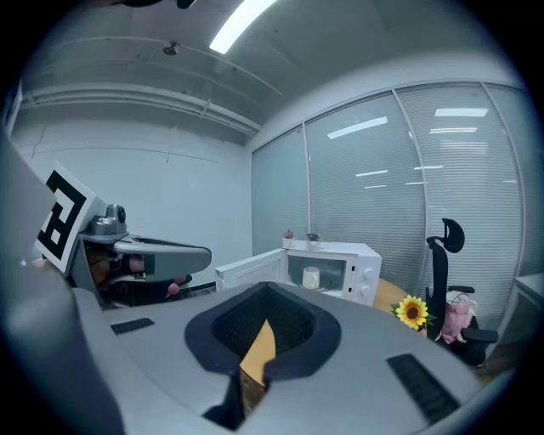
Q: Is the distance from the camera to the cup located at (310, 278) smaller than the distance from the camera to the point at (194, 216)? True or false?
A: True.
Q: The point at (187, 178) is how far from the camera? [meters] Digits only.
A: 1.66
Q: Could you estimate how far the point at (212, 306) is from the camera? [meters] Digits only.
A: 0.06
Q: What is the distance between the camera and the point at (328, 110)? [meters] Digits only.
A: 1.16
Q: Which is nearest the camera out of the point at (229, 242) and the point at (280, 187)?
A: point at (280, 187)
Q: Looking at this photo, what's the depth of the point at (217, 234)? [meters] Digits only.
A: 1.92
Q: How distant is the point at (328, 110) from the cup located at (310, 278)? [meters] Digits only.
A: 1.72
